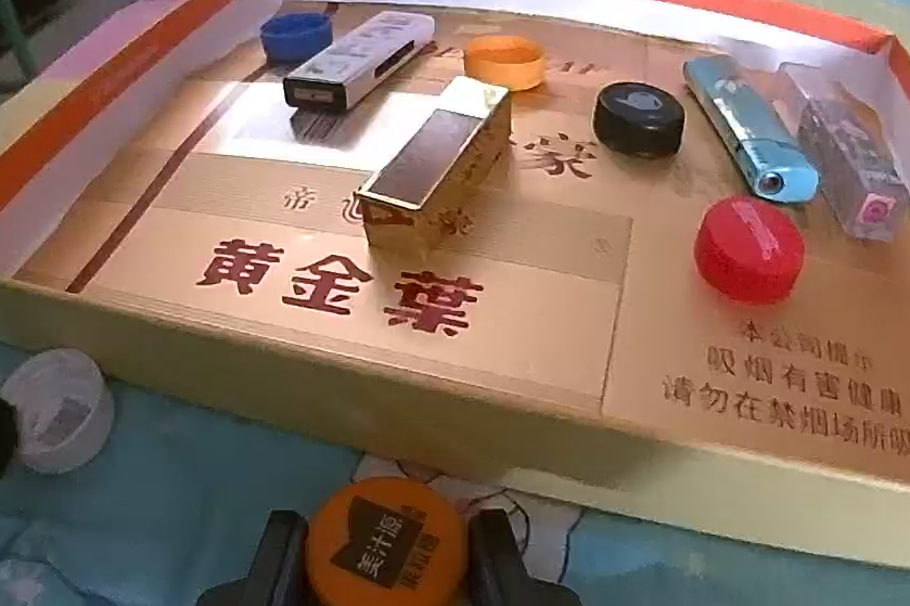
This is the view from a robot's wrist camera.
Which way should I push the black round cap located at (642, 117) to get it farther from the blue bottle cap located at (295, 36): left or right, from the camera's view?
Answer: right
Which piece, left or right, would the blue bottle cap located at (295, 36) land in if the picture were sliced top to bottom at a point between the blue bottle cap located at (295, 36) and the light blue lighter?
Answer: left
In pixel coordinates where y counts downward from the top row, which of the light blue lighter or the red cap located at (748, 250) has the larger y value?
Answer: the red cap
